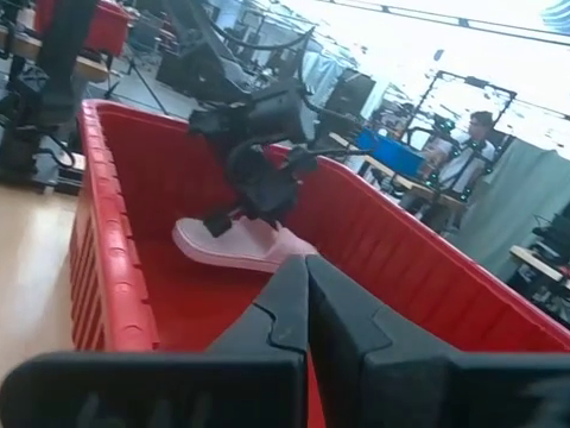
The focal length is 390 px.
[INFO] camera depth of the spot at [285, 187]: 519 mm
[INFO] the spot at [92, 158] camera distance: 328 mm
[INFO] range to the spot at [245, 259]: 549 mm
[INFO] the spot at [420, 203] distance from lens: 3827 mm
